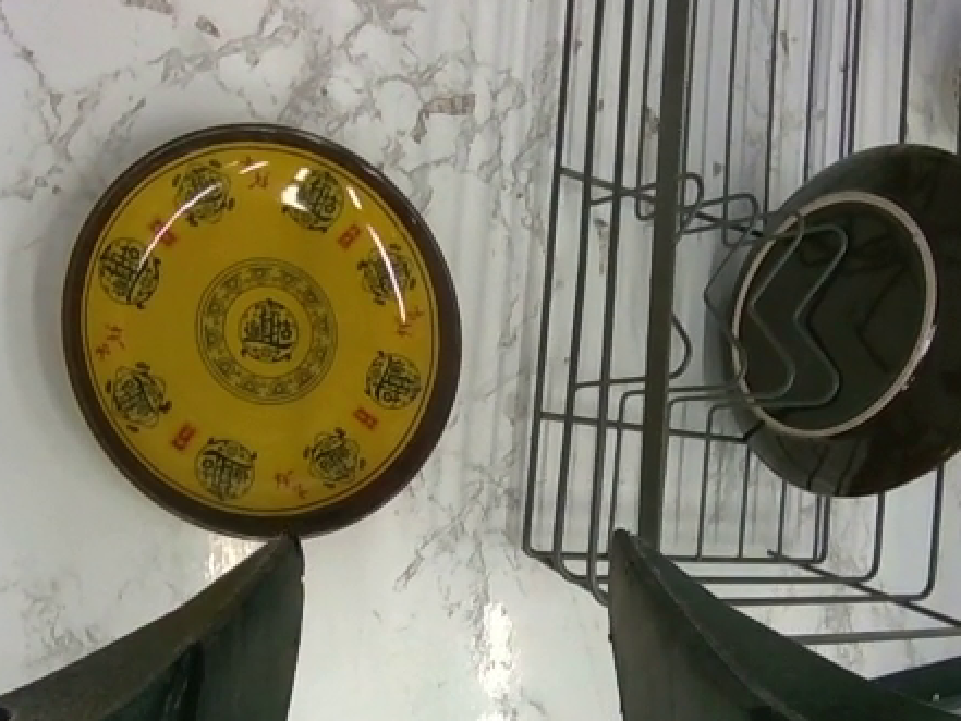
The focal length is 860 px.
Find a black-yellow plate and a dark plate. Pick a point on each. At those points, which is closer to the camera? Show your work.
Black-yellow plate: at (264, 323), depth ≈ 32.0 cm
Dark plate: at (879, 308), depth ≈ 35.7 cm
Comparison: 32.0 < 35.7
Closer to the camera: black-yellow plate
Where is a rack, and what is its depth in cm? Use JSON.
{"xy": [739, 53], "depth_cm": 46.6}
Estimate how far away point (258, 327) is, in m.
0.319
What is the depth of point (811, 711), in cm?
7.4
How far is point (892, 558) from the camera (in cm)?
55.5
